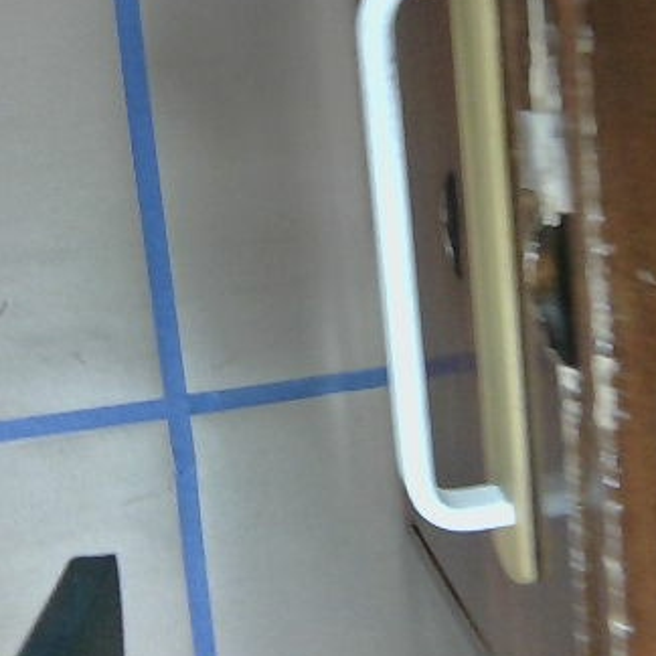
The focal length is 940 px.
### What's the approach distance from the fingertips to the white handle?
11.3 cm.

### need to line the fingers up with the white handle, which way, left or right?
Right.

